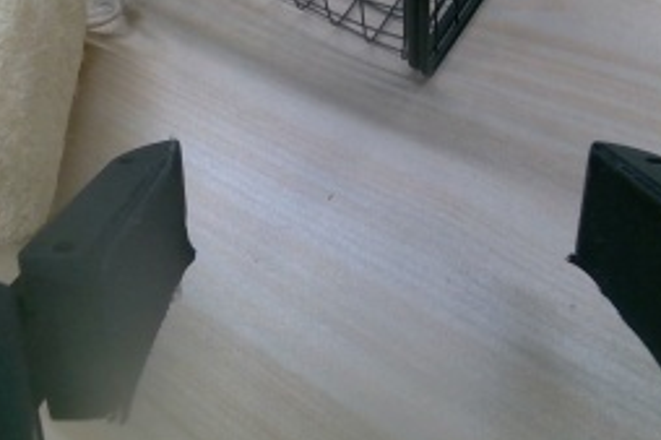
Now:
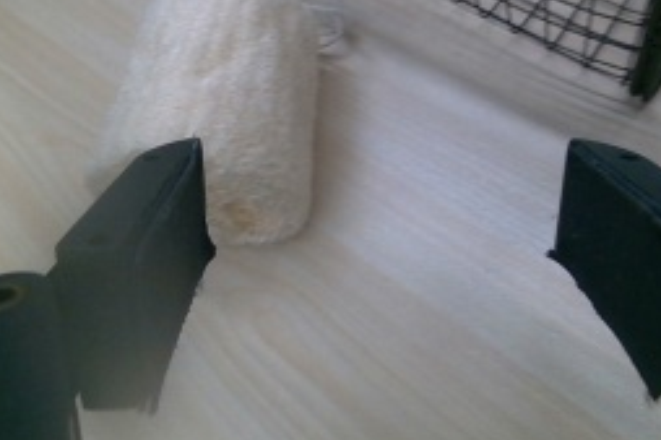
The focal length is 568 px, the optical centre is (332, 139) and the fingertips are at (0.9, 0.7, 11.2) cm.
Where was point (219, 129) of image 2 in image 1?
out of view
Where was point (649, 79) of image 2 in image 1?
[423, 49]
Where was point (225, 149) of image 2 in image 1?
out of view
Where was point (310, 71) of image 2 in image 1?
[70, 41]
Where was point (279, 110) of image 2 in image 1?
[13, 73]
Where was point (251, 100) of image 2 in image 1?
out of view
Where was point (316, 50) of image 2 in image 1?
[84, 22]
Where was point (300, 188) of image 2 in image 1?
[36, 169]
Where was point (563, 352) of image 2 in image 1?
[333, 346]
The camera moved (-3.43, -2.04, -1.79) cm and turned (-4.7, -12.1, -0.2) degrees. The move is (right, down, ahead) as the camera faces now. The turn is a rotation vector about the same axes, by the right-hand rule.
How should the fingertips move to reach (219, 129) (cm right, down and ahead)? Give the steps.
Match in image 1: out of view, so can't triangulate
Depth: about 15.6 cm
Right of the camera = (x - centre x) * depth / focal length = (219 - 332) * 15.6 / 568 = -3.1 cm
Down from the camera = (y - centre y) * depth / focal length = (129 - 139) * 15.6 / 568 = -0.3 cm
From the fingertips = (right, down, depth) - fingertips = (-3.1, -0.3, 15.6) - (0.9, 0.7, 11.2) = (-4.0, -1.0, 4.4) cm
Between the fingers? no
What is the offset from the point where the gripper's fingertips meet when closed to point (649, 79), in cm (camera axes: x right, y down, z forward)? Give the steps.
Match in image 1: (423, 49)
Lens distortion: small
With the camera's turn undone = (423, 49) rotated by (4.7, 12.1, 0.2) degrees = (556, -6)
Shift in x = 556 - 649 = -93 px
Pixels from centre = 556 - 332 = 224 px
Depth = (focal length * move right - pixels from centre * move ahead) / shift = (568 * (-3.43) - 224 * (-1.79)) / (-93) = (-1948.24 - (-400.96)) / (-93) = -1547.28 / (-93) = 16.6 cm
Right of the camera = (x - centre x) * depth / focal length = (649 - 332) * 16.6 / 568 = 9.3 cm
Down from the camera = (y - centre y) * depth / focal length = (79 - 139) * 16.6 / 568 = -1.8 cm
From the fingertips = (right, down, depth) - fingertips = (9.3, -1.8, 16.6) - (0.9, 0.7, 11.2) = (8.4, -2.5, 5.4) cm
Between the fingers? no
